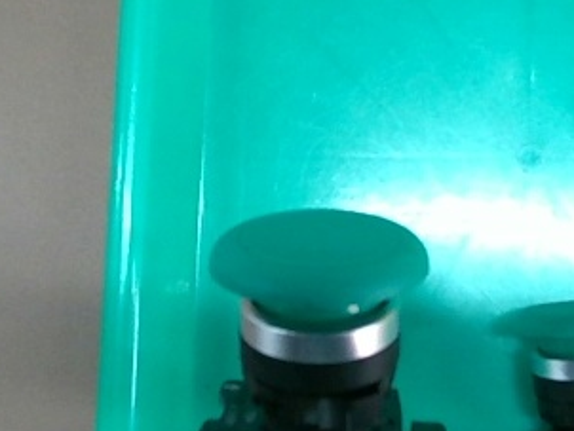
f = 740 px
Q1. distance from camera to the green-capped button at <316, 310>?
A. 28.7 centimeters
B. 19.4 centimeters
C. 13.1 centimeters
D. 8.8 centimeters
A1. C

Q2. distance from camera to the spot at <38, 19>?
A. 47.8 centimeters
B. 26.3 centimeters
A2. B

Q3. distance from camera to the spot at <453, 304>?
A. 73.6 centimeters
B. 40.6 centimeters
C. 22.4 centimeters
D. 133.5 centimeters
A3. C

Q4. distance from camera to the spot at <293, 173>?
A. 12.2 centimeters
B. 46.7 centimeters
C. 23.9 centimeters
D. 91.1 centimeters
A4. C

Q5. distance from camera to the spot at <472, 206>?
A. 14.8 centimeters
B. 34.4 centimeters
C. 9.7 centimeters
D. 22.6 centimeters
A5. D

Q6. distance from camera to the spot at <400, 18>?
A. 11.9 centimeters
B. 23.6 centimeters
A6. B

